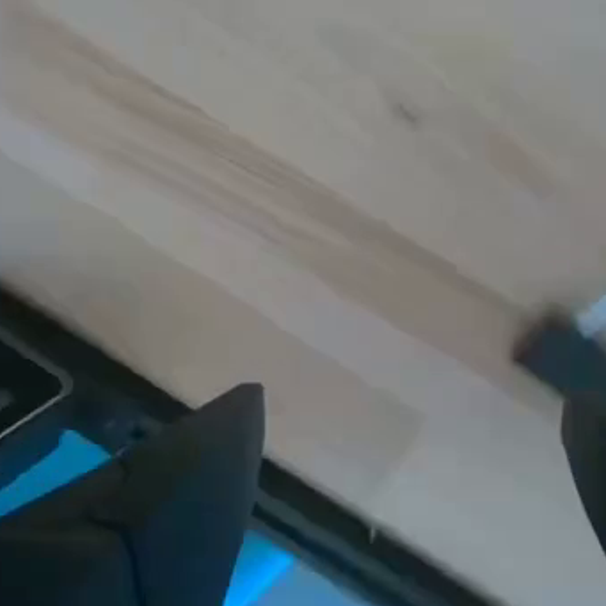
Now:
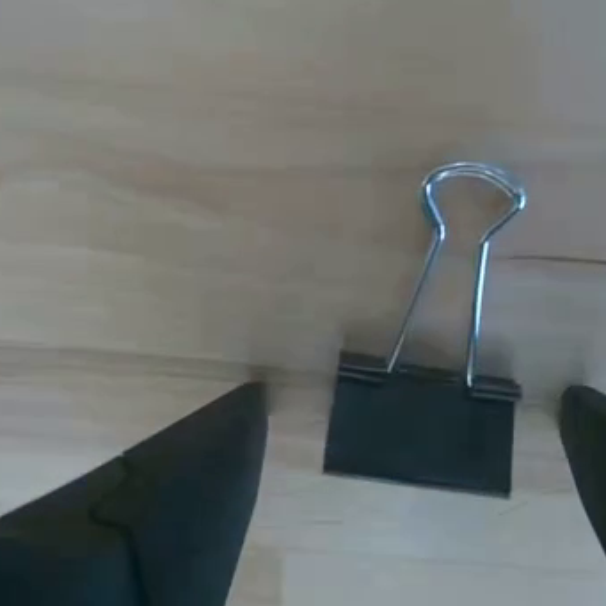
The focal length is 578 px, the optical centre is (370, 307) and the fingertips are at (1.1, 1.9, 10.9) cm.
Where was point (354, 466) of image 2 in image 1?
[530, 369]
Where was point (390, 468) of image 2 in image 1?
[554, 379]
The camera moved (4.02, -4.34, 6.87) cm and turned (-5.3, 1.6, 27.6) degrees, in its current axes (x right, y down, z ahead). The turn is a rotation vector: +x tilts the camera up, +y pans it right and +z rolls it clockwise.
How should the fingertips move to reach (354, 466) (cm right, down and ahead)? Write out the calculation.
Match in image 1: (530, 369)
Lens distortion: small
Corrected for the turn = (530, 369) rotated by (5.3, -1.6, -27.6) degrees = (511, 240)
Parallax in y = 240 − 466 = -226 px
Pixels from centre = 240 − 307 = -67 px
Depth = (focal length × move down − pixels from centre × move ahead) ÷ parallax = (578 × (-4.34) − (-67) × 6.87) ÷ (-226) = (-2508.52 − (-460.29)) ÷ (-226) = -2048.23 ÷ (-226) = 9.1 cm
Right of the camera = (x − centre x) × depth ÷ focal length = (354 − 370) × 9.1 ÷ 578 = -0.3 cm
Down from the camera = (y − centre y) × depth ÷ focal length = (466 − 307) × 9.1 ÷ 578 = 2.5 cm
From the fingertips = (right, down, depth) − fingertips = (-0.3, 2.5, 9.1) − (1.1, 1.9, 10.9) = (-1.4, 0.6, -1.8) cm
Would the fingertips close on that exact spot? yes
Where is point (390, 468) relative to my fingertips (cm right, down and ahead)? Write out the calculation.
Match in image 1: (554, 379)
Lens distortion: small
Corrected for the turn = (554, 379) rotated by (5.3, -1.6, -27.6) degrees = (537, 238)
Parallax in y = 238 − 468 = -230 px
Pixels from centre = 238 − 307 = -69 px
Depth = (focal length × move down − pixels from centre × move ahead) ÷ parallax = (578 × (-4.34) − (-69) × 6.87) ÷ (-230) = (-2508.52 − (-474.03)) ÷ (-230) = -2034.49 ÷ (-230) = 8.8 cm
Right of the camera = (x − centre x) × depth ÷ focal length = (390 − 370) × 8.8 ÷ 578 = 0.3 cm
Down from the camera = (y − centre y) × depth ÷ focal length = (468 − 307) × 8.8 ÷ 578 = 2.5 cm
From the fingertips = (right, down, depth) − fingertips = (0.3, 2.5, 8.8) − (1.1, 1.9, 10.9) = (-0.8, 0.6, -2.1) cm
Would the fingertips close on that exact spot? yes
